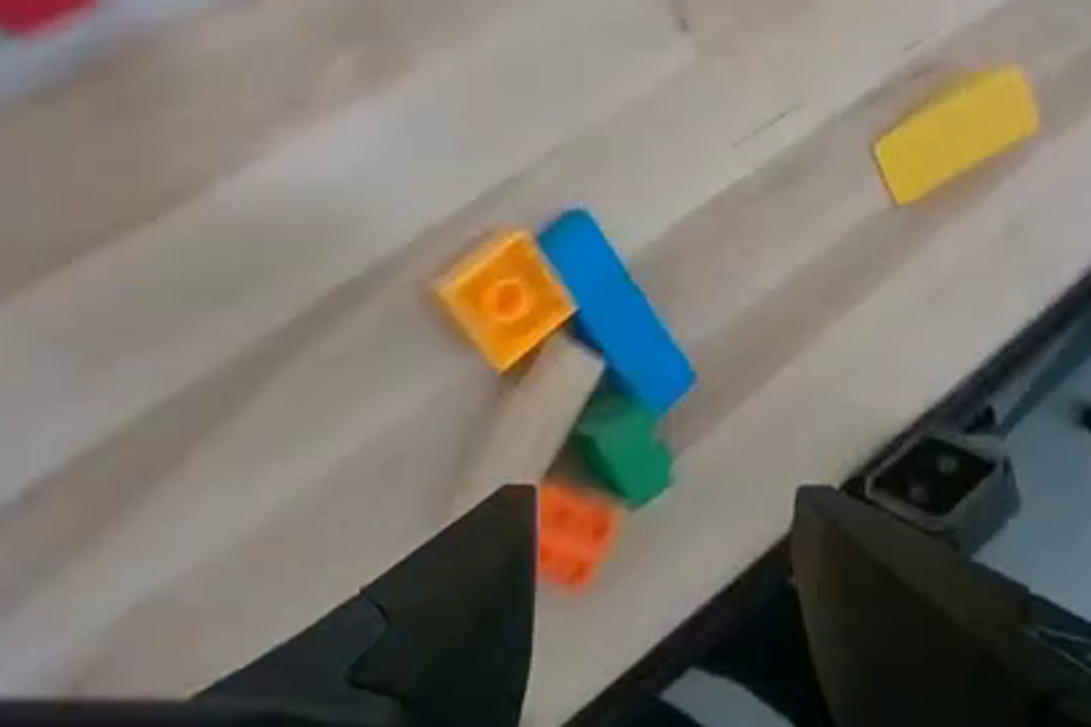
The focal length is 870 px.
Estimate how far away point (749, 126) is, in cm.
32.1
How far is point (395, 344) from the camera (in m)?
0.280
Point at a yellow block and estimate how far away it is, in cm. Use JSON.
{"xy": [983, 118], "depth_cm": 34.4}
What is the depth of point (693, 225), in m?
0.318
